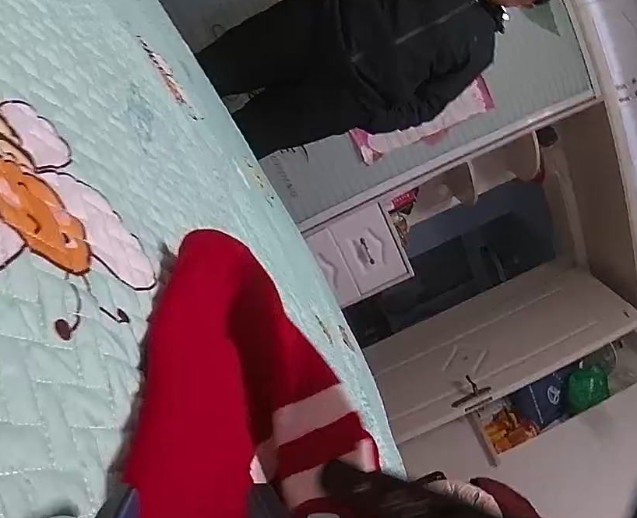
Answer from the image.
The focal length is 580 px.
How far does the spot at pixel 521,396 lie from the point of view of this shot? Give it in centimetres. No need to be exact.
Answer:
283 centimetres
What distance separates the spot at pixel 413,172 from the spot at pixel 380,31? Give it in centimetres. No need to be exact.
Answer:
106 centimetres
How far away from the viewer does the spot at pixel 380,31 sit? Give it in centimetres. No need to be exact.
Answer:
140 centimetres
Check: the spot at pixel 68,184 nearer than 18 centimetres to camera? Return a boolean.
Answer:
false
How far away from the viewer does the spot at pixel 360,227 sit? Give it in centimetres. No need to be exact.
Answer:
248 centimetres
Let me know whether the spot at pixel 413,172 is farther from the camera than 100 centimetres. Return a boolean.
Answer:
true
